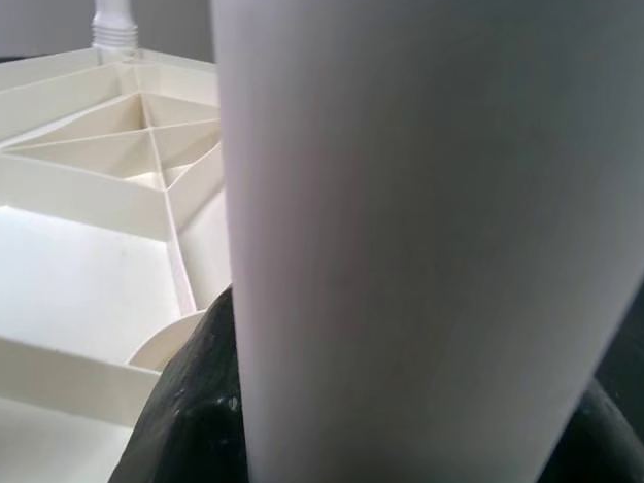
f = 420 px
depth from camera for the spot at x=596, y=30
The distance between the lens and the spot at x=596, y=30 is 3.7 cm.

depth from camera for the spot at x=400, y=162
The distance between the lens and the spot at x=400, y=162 is 4.2 cm.

depth from camera for the spot at x=281, y=154
The distance between the lens and the spot at x=281, y=154 is 4.7 cm.

depth from camera for the spot at x=437, y=176
The distance between the lens and the spot at x=437, y=176 is 4.2 cm.

